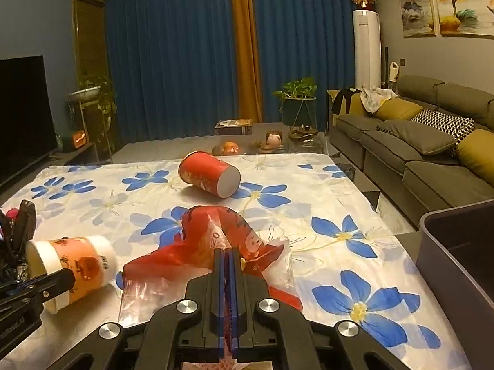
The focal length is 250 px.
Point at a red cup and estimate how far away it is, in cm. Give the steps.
Location: (209, 173)
Opposite edges: (181, 160), (238, 187)
Size in the image = √((238 − 181)² + (187 − 160)²) = 63 px
Actual size ≈ 10.7 cm
Depth = focal length × actual size / size in the image = 250 × 10.7 / 63 = 42.5 cm
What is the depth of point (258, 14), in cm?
258.5
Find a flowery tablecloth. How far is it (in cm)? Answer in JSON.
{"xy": [349, 255], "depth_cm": 26.6}
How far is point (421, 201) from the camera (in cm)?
106.2
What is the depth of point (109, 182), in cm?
51.7
